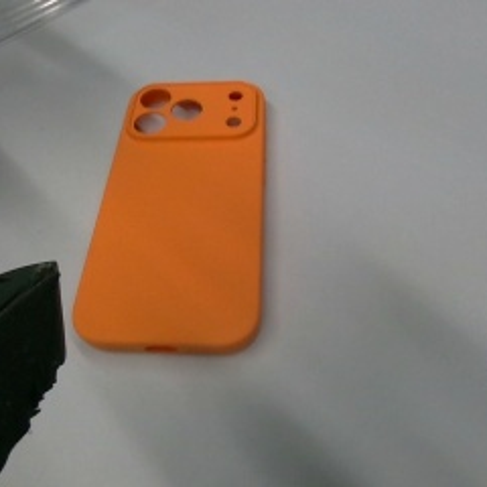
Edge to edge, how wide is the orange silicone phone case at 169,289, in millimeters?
73 millimeters.
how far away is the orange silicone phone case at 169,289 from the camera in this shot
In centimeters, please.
17.5 centimeters.
